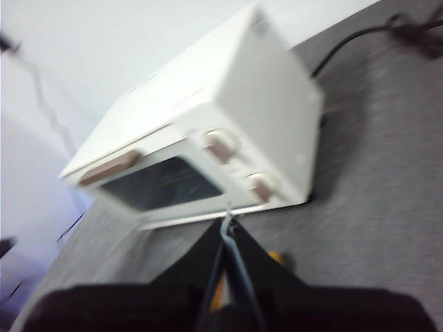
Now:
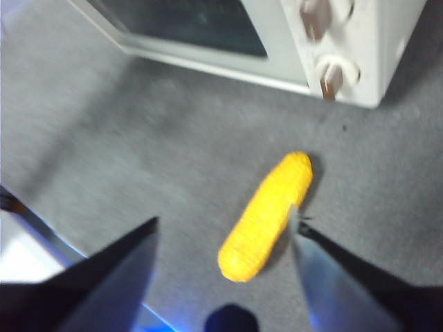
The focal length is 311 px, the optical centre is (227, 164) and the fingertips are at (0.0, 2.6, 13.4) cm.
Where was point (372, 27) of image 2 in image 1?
[255, 146]
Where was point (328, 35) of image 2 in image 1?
[238, 161]
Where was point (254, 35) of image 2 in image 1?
[209, 181]
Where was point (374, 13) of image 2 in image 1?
[248, 137]
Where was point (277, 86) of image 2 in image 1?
[242, 212]
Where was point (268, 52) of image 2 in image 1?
[224, 189]
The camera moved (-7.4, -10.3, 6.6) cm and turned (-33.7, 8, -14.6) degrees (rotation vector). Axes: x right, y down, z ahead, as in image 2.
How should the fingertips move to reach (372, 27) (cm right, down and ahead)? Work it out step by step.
Same point in image 1: (255, 146)
Lens distortion: small
Without the rotation = (255, 146) rotated by (33.7, -8, 14.6) degrees = (244, -63)
Disparity in x = 244 - 372 = -128 px
Pixels from centre = 244 - 227 = 17 px
Depth = (focal length * move right - pixels from centre * move ahead) / disparity = (311 * (-7.4) - 17 * 6.6) / (-128) = (-2301.4 - 112.2) / (-128) = -2413.6 / (-128) = 18.9 cm
Right of the camera = (x - centre x) * depth / focal length = (372 - 227) * 18.9 / 311 = 8.8 cm
Down from the camera = (y - centre y) * depth / focal length = (27 - 164) * 18.9 / 311 = -8.3 cm
From the fingertips = (right, down, depth) - fingertips = (8.8, -8.3, 18.9) - (0.0, 2.6, 13.4) = (8.8, -10.9, 5.5) cm
Would the fingertips close on that exact spot? no
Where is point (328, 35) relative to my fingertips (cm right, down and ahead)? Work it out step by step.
Same point in image 1: (238, 161)
Lens distortion: small
Without the rotation = (238, 161) rotated by (33.7, -8, 14.6) degrees = (219, -49)
Disparity in x = 219 - 328 = -109 px
Pixels from centre = 219 - 227 = -8 px
Depth = (focal length * move right - pixels from centre * move ahead) / disparity = (311 * (-7.4) - (-8) * 6.6) / (-109) = (-2301.4 - (-52.8)) / (-109) = -2248.6 / (-109) = 20.6 cm
Right of the camera = (x - centre x) * depth / focal length = (328 - 227) * 20.6 / 311 = 6.7 cm
Down from the camera = (y - centre y) * depth / focal length = (35 - 164) * 20.6 / 311 = -8.5 cm
From the fingertips = (right, down, depth) - fingertips = (6.7, -8.5, 20.6) - (0.0, 2.6, 13.4) = (6.7, -11.1, 7.2) cm
Would the fingertips close on that exact spot? no
